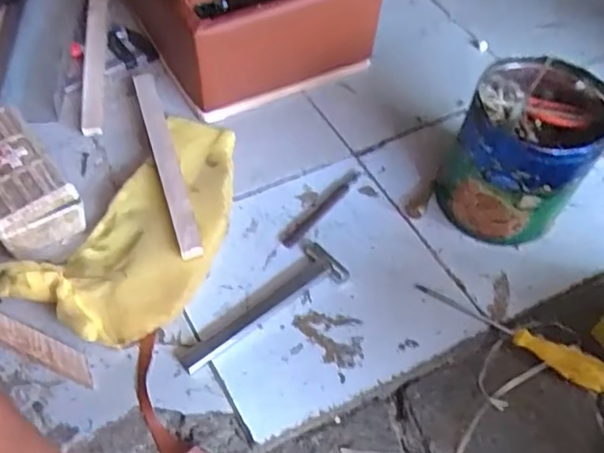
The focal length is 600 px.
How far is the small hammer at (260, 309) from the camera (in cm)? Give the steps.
Opposite edges: (177, 356), (337, 260)
True size parallel to the image plane ≈ 20.7 cm
Size in pixels = √((337 - 177)² + (356 - 260)²) = 187 px
Depth = focal length · true size / size in pixels = 600 · 20.7 / 187 = 66.4 cm
